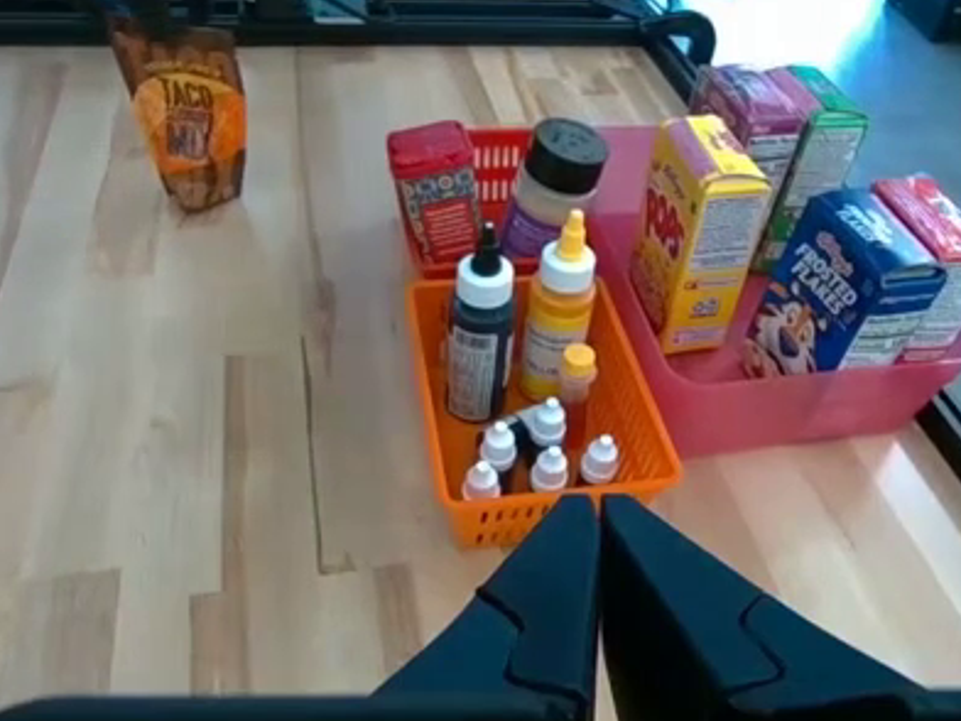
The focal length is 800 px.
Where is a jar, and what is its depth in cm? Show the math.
Pixel: (567, 158)
Edges: (532, 255), (576, 122)
Size in pixels = √((576 - 532)² + (255 - 122)²) = 140 px
Actual size ≈ 7.8 cm
Depth = focal length · actual size / size in pixels = 800 · 7.8 / 140 = 44.6 cm
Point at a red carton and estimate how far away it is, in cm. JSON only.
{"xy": [947, 231], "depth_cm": 40.4}
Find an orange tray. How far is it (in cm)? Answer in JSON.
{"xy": [489, 523], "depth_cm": 37.1}
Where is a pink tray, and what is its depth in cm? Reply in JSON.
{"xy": [729, 413], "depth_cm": 42.2}
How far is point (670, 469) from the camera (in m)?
0.370
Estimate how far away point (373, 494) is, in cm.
41.1
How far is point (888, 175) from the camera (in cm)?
235.6
